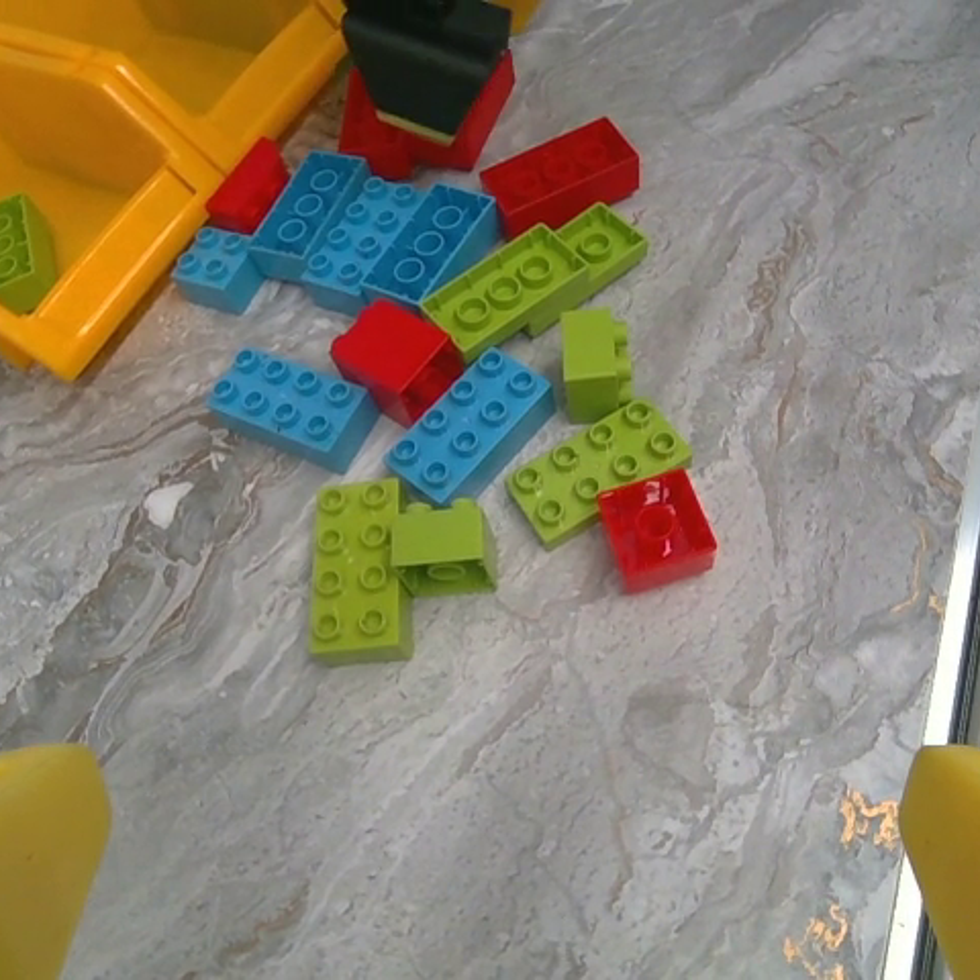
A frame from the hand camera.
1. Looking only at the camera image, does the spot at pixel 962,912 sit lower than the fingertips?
yes
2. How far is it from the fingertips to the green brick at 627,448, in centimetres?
~21.6 cm
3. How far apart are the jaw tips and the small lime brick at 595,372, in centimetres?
~21.4 cm
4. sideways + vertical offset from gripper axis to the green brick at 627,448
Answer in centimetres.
right by 4.7 cm, down by 4.2 cm
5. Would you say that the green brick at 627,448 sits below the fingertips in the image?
no
